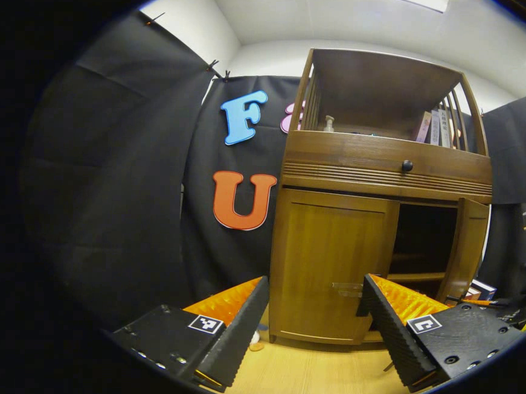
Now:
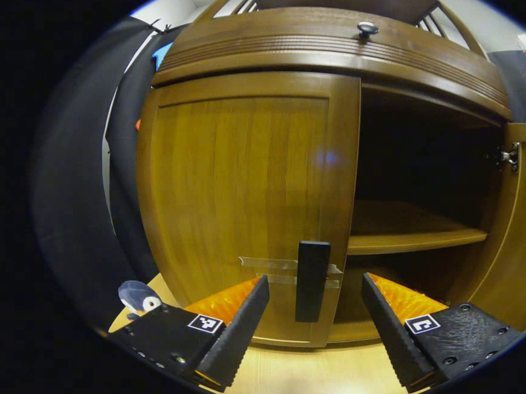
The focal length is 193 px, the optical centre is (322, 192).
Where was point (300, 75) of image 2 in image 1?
[371, 199]
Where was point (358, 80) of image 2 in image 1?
[399, 202]
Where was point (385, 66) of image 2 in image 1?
[413, 192]
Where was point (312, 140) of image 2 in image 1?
[376, 231]
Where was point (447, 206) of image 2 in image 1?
[450, 257]
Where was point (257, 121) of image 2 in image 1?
[352, 222]
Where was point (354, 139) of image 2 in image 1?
[394, 231]
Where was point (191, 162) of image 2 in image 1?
[315, 237]
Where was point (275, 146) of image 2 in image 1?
[359, 234]
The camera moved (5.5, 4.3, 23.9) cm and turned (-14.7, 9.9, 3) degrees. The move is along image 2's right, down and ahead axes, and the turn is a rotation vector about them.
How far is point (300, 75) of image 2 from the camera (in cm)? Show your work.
Same point in image 1: (371, 199)
Lens distortion: too large to triangulate
Depth by eye ~ 15.7 cm
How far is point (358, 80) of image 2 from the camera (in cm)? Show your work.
Same point in image 1: (399, 202)
Lens distortion: too large to triangulate
Depth by eye ~ 16.5 cm
